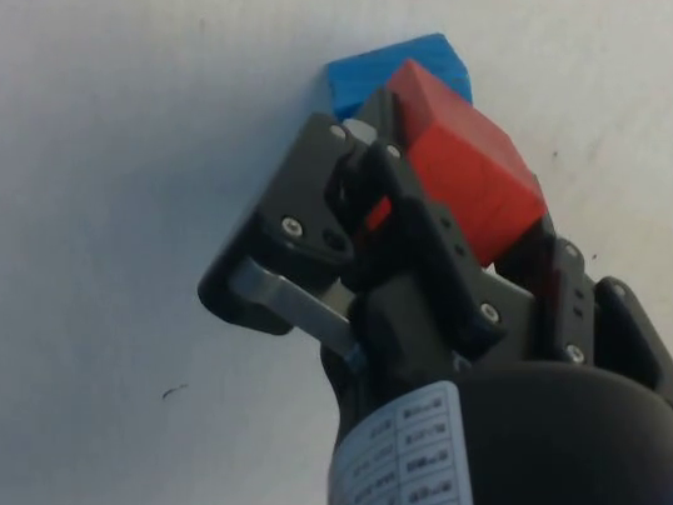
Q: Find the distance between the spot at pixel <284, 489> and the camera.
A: 43.8 centimetres.
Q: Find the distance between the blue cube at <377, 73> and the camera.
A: 28.7 centimetres.
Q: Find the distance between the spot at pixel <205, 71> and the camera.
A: 30.8 centimetres.
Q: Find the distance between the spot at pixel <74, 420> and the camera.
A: 39.8 centimetres.
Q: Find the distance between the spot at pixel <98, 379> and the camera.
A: 38.5 centimetres.
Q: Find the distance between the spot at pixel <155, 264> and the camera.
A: 35.3 centimetres.
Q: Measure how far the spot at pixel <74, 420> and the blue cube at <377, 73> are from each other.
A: 24.3 centimetres.
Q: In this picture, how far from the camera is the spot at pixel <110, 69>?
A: 30.5 centimetres.
